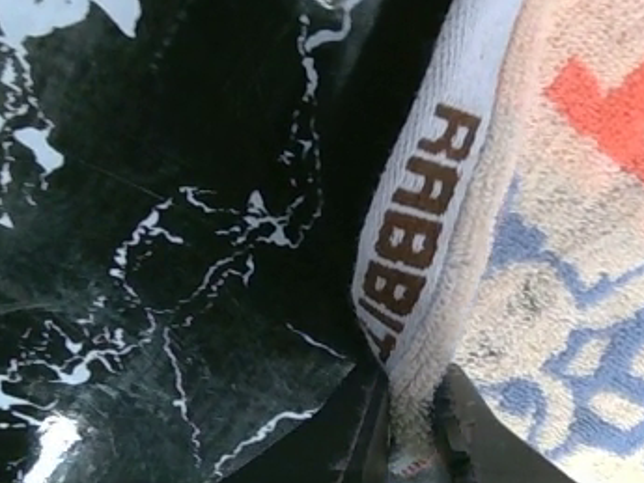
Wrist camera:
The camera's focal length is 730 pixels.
<question>How long would a straight line from the surface at (247, 77) to the surface at (140, 480) be (cm)? Leave out the unit.</question>
<answer>8.9</answer>
<question>I'm trying to figure out if the surface at (346, 414) or the surface at (310, 316) is closer to the camera. Which?</question>
<answer>surface at (346, 414)</answer>
<question>what depth is the surface at (32, 379) at
Measure in cm. Leave out the unit.</question>
<answer>14.1</answer>
<question>Compute the depth of the surface at (176, 224) in camera coordinates. Measure in cm. Leave out the unit.</question>
<answer>13.2</answer>
<question>What's the z-distance of the surface at (140, 480) from the camera (cm)? Leave out the unit.</question>
<answer>15.7</answer>
<question>Estimate the camera's range to the surface at (111, 159). Measure in cm. Leave out the unit.</question>
<answer>12.4</answer>
<question>From this vantage point, how far off is the surface at (247, 77) (cm)? Leave out the unit.</question>
<answer>12.2</answer>
<question>Find the distance between the surface at (111, 159) and the surface at (310, 316). Measure in cm. Leave out the unit.</question>
<answer>4.8</answer>
